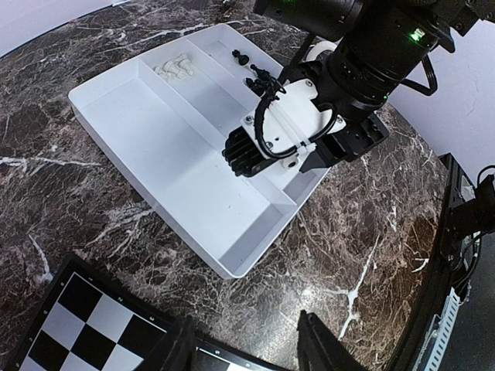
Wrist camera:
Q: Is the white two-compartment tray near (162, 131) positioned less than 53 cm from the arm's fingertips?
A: Yes
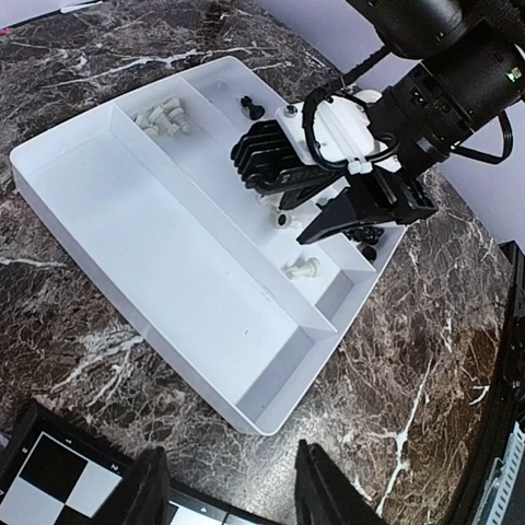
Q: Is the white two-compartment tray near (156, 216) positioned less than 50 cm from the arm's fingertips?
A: Yes
